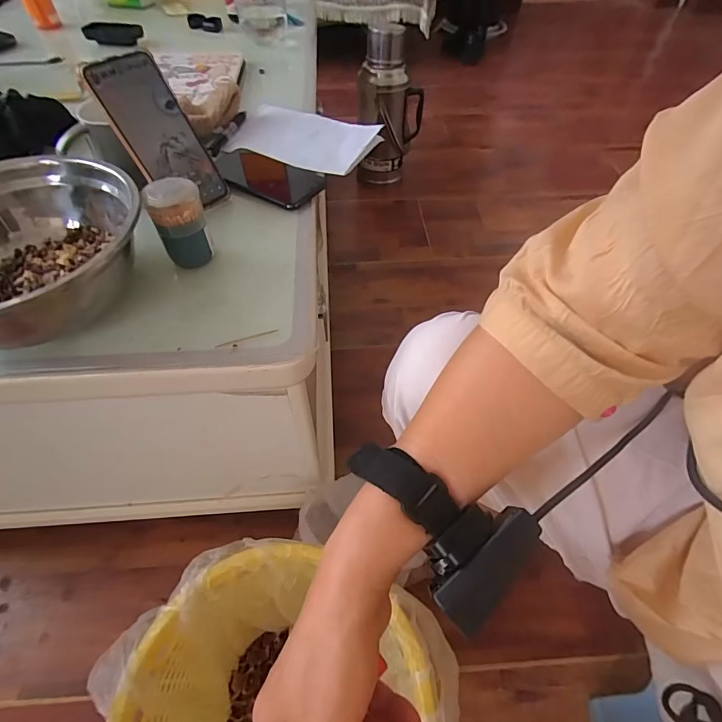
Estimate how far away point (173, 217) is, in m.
0.376
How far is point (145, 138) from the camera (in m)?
0.434
